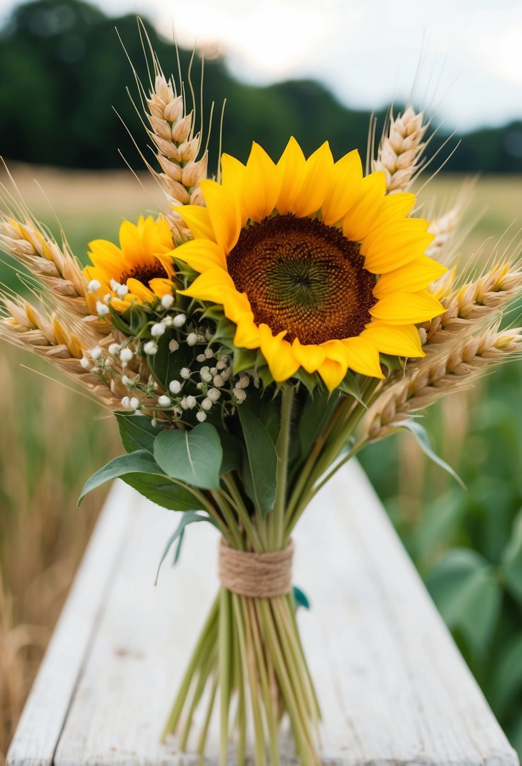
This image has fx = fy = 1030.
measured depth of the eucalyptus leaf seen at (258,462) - 21.7 inches
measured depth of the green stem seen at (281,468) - 23.1 inches
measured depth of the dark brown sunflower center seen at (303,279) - 21.4 inches
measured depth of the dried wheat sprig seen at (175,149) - 20.7 inches
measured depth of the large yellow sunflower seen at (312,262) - 21.5 inches
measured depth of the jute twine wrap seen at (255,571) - 24.2 inches
